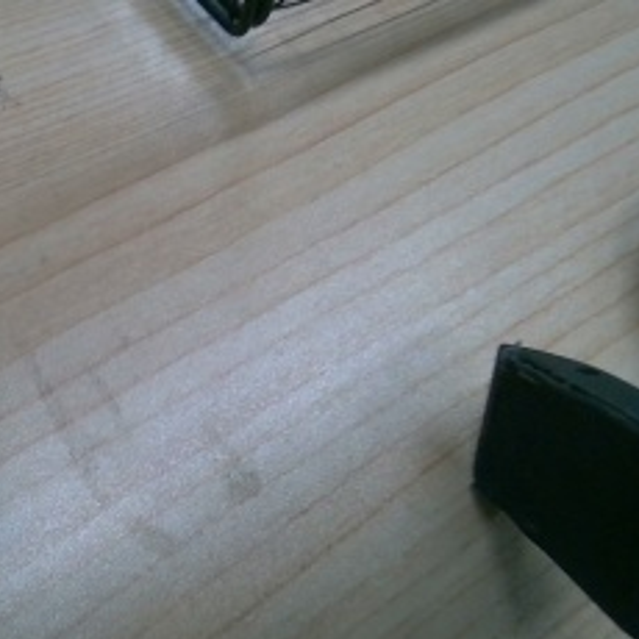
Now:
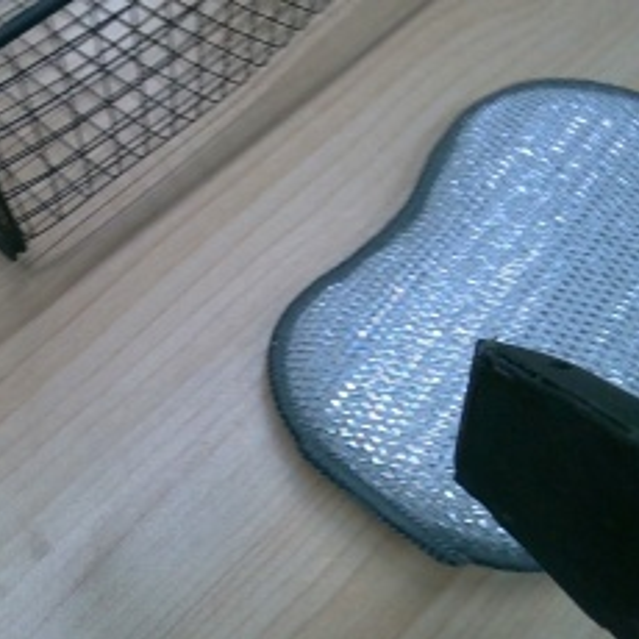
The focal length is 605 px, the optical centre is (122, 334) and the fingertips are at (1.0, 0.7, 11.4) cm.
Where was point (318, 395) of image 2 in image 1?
out of view
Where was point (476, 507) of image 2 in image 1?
out of view
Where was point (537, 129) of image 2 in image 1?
out of view
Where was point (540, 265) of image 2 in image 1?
out of view
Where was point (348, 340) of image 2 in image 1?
out of view
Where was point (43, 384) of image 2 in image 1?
[261, 225]
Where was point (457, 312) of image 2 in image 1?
out of view
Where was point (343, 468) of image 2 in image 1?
out of view
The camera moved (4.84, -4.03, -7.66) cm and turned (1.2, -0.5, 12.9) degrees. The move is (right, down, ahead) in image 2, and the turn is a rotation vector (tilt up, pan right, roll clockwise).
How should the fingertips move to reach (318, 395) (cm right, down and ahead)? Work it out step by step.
Same point in image 1: out of view, so can't triangulate
Depth by eye ≈ 16.6 cm
Right of the camera = (x − centre x) × depth / focal length = (318 − 122) × 16.6 / 605 = 5.4 cm
Down from the camera = (y − centre y) × depth / focal length = (395 − 334) × 16.6 / 605 = 1.7 cm
From the fingertips = (right, down, depth) − fingertips = (5.4, 1.7, 16.6) − (1.0, 0.7, 11.4) = (4.4, 1.0, 5.2) cm
Between the fingers? no
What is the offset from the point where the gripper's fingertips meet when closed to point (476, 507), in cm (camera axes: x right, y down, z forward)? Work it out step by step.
Same point in image 1: out of view, so can't triangulate
Depth by eye ≈ 15.0 cm
Right of the camera = (x − centre x) × depth / focal length = (476 − 122) × 15.0 / 605 = 8.8 cm
Down from the camera = (y − centre y) × depth / focal length = (507 − 334) × 15.0 / 605 = 4.3 cm
From the fingertips = (right, down, depth) − fingertips = (8.8, 4.3, 15.0) − (1.0, 0.7, 11.4) = (7.8, 3.6, 3.6) cm
Between the fingers? no
